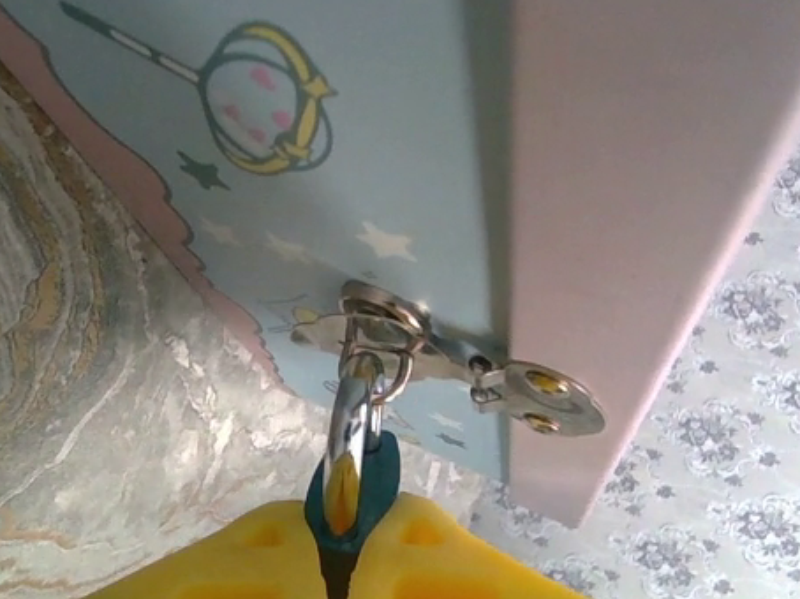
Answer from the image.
Question: How far off is the padlock seen at (353, 488) from the hand's fingertips in m? Digits only.
Answer: 0.014

Question: Estimate how much forward motion is left before the fingertips draw level with the metal hasp seen at (377, 325). Report lengths in m. Digits only.
Answer: 0.005

Question: Lining up with the metal hasp seen at (377, 325) — what's the left/right and up/down move for the gripper in m? Digits only. Use signs: + is right and up.
Answer: (0.005, 0.031)

